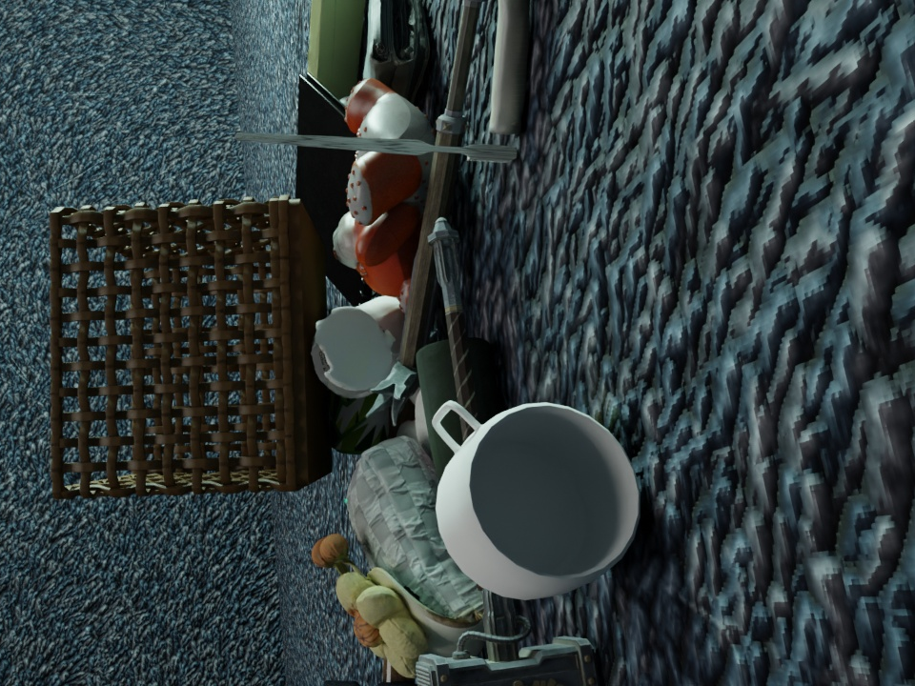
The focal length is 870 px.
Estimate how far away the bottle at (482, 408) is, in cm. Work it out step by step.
Endpoints: (420, 348), (441, 474)
Real size ≈ 9.0 cm
Size in the image = sqrt((441 - 420)^2 + (474 - 348)^2) = 128 px
Distance from the camera = focal length * real size / size in the image = 870 * 9.0 / 128 = 61.2 cm
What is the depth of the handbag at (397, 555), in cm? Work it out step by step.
Endpoints: (363, 451), (441, 655)
Real size ≈ 17.1 cm
Size in the image = sqrt((441 - 363)^2 + (655 - 451)^2) = 218 px
Distance from the camera = focal length * real size / size in the image = 870 * 17.1 / 218 = 68.2 cm
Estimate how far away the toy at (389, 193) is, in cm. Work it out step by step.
Endpoints: (395, 91), (376, 293)
Real size ≈ 16.9 cm
Size in the image = sqrt((395 - 376)^2 + (293 - 91)^2) = 203 px
Distance from the camera = focal length * real size / size in the image = 870 * 16.9 / 203 = 72.4 cm
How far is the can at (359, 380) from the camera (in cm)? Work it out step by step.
Endpoints: (343, 306), (362, 450)
Real size ≈ 14.7 cm
Size in the image = sqrt((362 - 343)^2 + (450 - 306)^2) = 145 px
Distance from the camera = focal length * real size / size in the image = 870 * 14.7 / 145 = 88.2 cm
